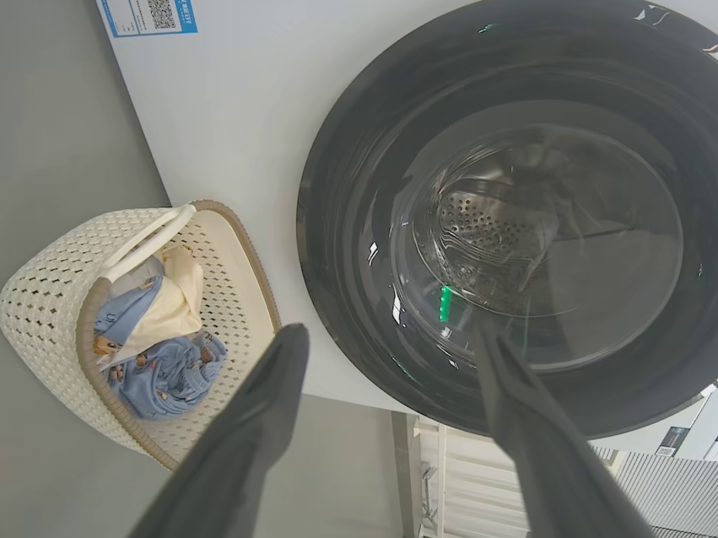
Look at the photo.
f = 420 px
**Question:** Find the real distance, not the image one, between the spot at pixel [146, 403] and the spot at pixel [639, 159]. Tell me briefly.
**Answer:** The spot at pixel [146, 403] and the spot at pixel [639, 159] are 56.5 centimetres apart.

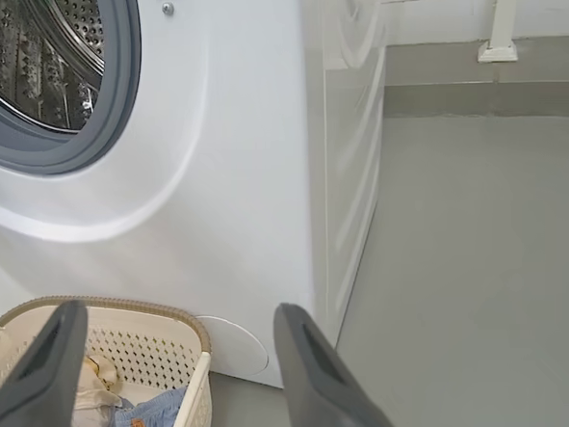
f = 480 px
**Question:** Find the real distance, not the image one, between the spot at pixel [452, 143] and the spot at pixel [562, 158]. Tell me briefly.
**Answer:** The spot at pixel [452, 143] and the spot at pixel [562, 158] are 17.0 centimetres apart.

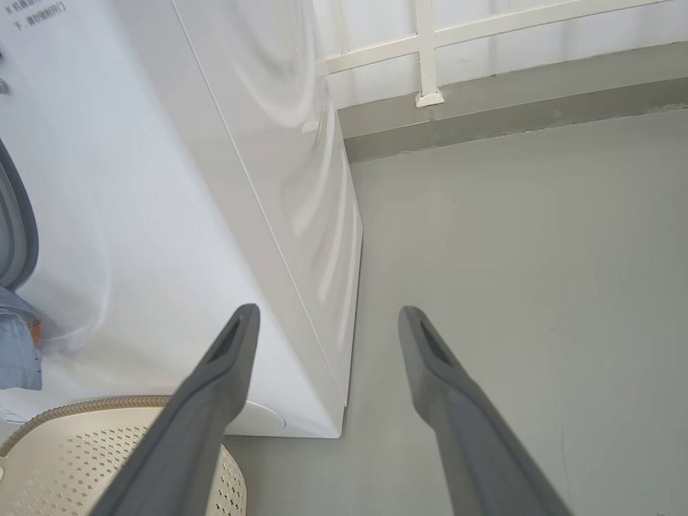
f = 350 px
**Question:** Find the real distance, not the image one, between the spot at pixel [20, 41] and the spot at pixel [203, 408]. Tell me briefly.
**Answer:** The spot at pixel [20, 41] and the spot at pixel [203, 408] are 18.9 centimetres apart.

